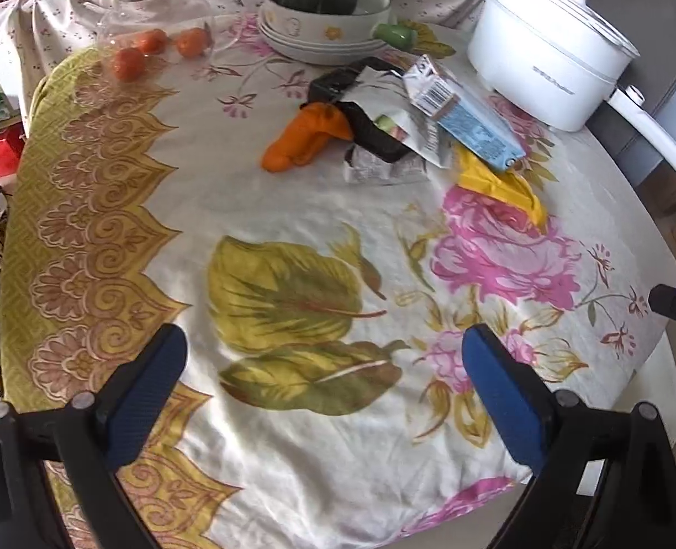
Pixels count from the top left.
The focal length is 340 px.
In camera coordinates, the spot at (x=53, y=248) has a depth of 196 mm.
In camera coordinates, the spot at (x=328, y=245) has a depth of 244 mm.
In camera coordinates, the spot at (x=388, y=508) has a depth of 173 mm.
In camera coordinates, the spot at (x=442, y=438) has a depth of 198 mm.
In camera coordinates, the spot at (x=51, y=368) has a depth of 163 mm.
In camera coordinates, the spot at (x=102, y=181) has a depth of 228 mm.
